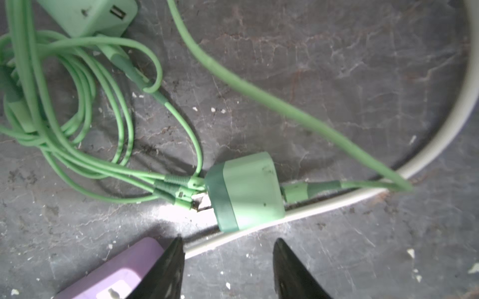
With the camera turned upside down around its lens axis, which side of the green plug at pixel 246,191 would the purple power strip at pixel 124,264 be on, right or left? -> right
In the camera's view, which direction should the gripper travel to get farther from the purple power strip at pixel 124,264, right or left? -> right
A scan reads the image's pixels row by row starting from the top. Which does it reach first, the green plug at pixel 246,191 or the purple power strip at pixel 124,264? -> the green plug
